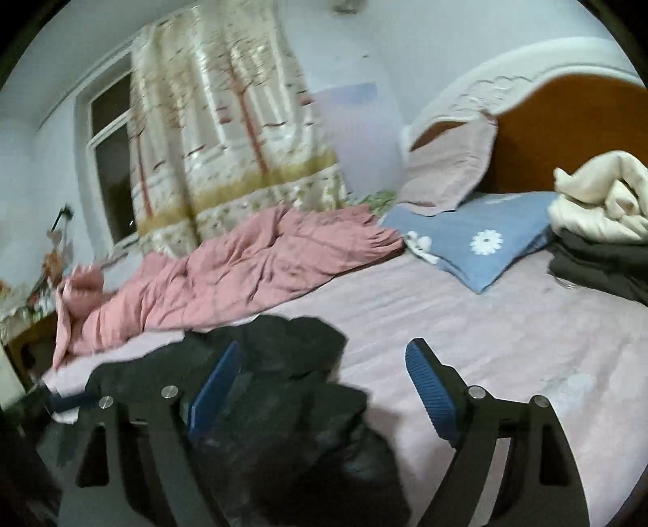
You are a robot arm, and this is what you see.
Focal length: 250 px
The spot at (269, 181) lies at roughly 124.0 cm from the camera.
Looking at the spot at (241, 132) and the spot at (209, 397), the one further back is the spot at (241, 132).
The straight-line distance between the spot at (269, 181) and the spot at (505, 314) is 123.0 cm.
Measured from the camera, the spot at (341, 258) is 61.3 cm away.
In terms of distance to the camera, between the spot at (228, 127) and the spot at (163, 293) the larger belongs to the spot at (228, 127).
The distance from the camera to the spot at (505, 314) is 28.2 cm.
